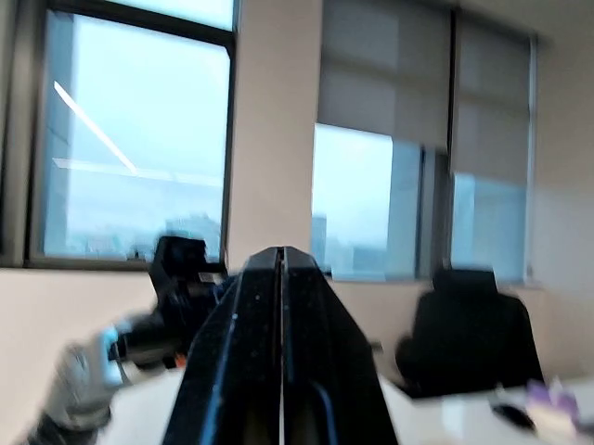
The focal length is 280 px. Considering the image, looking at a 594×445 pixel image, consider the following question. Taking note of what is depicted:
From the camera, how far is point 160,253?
0.275 m

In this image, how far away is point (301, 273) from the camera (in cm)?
7.2

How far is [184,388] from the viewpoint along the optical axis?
5.6 cm

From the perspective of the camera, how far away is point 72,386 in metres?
0.284

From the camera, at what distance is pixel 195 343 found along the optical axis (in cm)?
6.1

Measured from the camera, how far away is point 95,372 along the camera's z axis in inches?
10.83

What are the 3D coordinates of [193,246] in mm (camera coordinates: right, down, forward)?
(-97, 8, 286)

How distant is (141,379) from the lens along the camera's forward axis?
0.841 ft

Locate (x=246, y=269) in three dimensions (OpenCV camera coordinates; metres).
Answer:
(-0.012, 0.008, 0.075)

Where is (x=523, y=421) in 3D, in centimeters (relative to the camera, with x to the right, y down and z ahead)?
(55.2, 43.0, 65.4)

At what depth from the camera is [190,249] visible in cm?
28.4

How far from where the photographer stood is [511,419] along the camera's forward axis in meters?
0.666
